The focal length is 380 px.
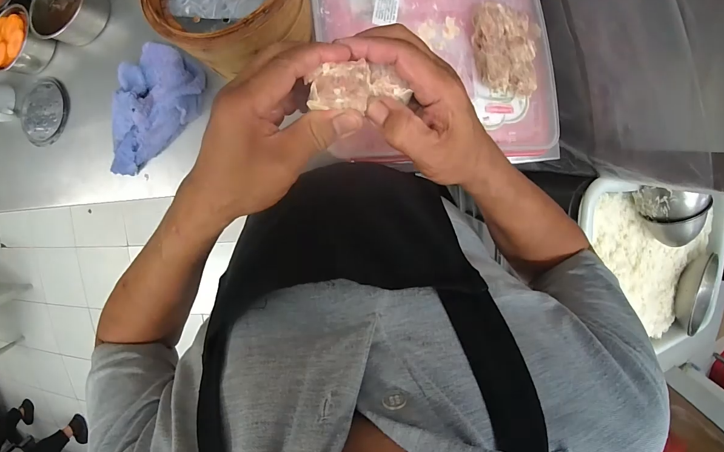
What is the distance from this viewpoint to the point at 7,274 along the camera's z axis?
1.242 m

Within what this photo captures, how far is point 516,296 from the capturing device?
249 millimetres

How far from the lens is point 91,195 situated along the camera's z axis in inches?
18.47

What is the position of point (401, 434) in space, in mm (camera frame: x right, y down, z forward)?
(24, 100, 160)

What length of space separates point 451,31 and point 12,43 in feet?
2.180

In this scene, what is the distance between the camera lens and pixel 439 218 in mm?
317

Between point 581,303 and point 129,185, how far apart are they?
1.900ft

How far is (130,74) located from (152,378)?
16.23 inches

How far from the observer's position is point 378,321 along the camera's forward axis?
0.220 m

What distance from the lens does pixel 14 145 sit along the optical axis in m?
0.436

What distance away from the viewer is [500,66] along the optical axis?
398mm

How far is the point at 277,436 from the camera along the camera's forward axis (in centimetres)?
16.0

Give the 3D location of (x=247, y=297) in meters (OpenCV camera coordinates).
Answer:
(-0.077, 0.051, 0.247)

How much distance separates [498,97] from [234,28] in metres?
0.336

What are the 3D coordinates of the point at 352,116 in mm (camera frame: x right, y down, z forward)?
(-5, -67, 225)

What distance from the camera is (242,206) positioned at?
229mm

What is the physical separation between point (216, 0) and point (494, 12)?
1.055 ft
